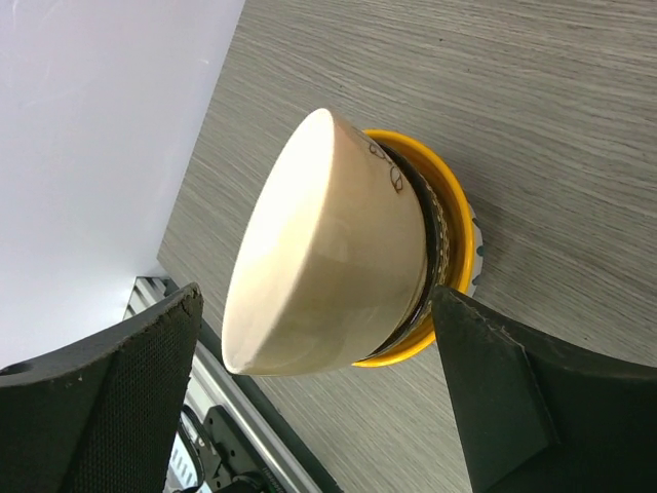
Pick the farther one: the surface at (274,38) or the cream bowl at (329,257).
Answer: Between the surface at (274,38) and the cream bowl at (329,257), the object deeper in the scene is the surface at (274,38).
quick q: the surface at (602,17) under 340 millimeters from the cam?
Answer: yes
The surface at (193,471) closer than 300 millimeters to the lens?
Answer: no
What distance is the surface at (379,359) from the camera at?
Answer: The surface at (379,359) is at a depth of 200 millimeters.
